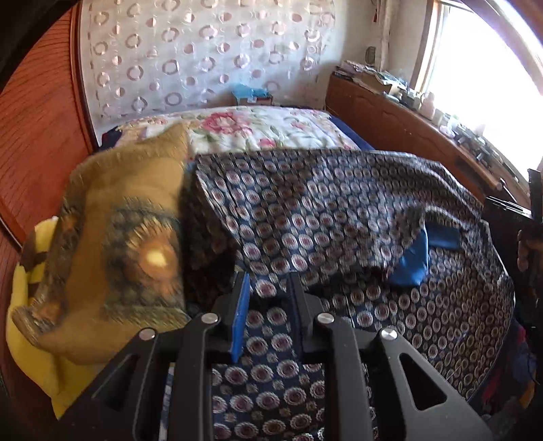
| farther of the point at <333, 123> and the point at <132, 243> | point at <333, 123> |
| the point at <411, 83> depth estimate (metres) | 1.255 |
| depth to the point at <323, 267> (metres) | 0.193 |
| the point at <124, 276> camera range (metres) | 0.110 |
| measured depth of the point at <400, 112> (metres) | 1.182 |
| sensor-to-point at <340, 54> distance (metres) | 1.545 |
